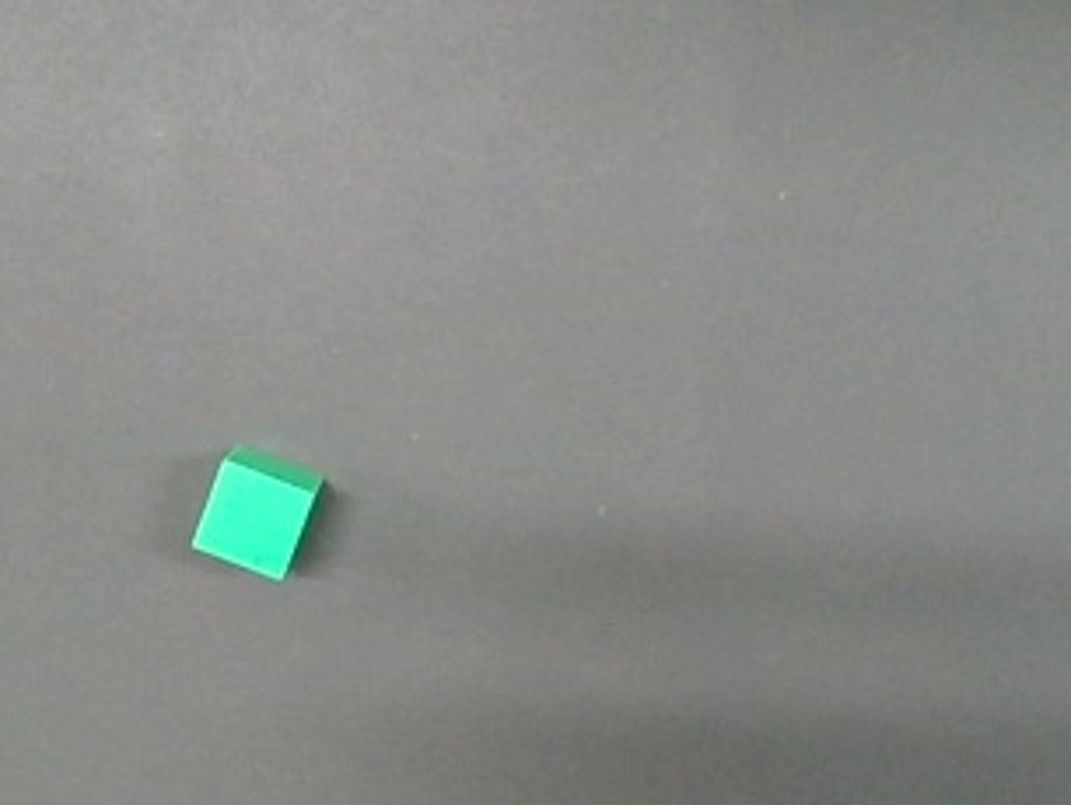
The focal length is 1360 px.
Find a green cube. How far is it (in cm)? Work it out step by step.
Pixel: (257, 512)
Edge pixels: (237, 566), (277, 461)
Size in pixels = √((277 − 237)² + (566 − 461)²) = 112 px
Physical size ≈ 4.1 cm
Depth = focal length × physical size ÷ size in pixels = 1360 × 4.1 ÷ 112 = 49.8 cm
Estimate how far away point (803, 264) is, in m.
0.510
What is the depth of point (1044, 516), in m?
0.526
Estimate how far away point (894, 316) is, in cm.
51.4
